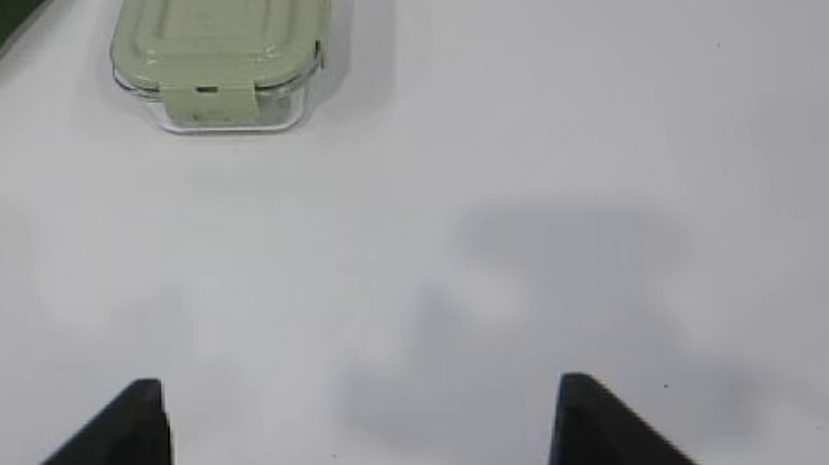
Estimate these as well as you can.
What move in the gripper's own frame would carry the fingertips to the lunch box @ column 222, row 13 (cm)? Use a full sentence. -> Measured from the fingertips in the gripper frame, the lunch box @ column 222, row 13 lies 5.9 cm to the left, 0.8 cm up and 33.9 cm forward.
